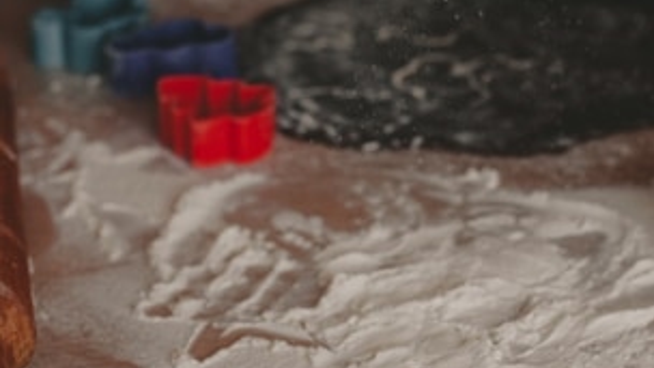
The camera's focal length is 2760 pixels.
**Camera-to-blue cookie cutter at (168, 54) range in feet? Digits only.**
4.8

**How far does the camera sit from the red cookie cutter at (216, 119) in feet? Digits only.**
4.5

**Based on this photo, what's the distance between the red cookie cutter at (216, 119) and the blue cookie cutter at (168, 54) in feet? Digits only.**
0.3

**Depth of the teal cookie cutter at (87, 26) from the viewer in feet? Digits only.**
4.9

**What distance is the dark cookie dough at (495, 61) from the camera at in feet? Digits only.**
4.8

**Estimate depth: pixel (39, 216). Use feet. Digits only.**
4.4

